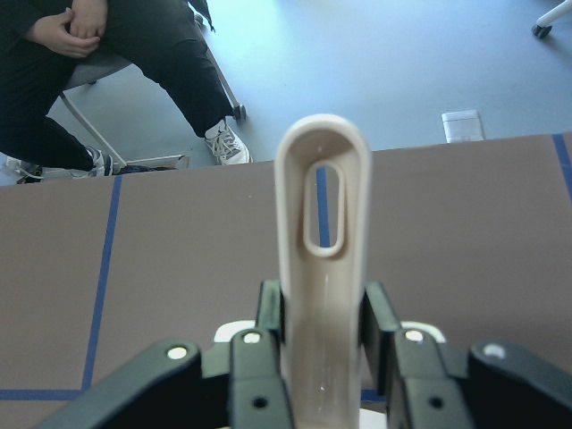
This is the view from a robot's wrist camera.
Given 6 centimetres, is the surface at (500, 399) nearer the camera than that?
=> no
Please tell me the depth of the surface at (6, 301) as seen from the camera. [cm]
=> 44.7
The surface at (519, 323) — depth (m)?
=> 0.348
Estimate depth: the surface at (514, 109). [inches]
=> 52.5
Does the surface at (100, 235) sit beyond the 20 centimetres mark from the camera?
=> yes
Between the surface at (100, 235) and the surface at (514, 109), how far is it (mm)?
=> 1329
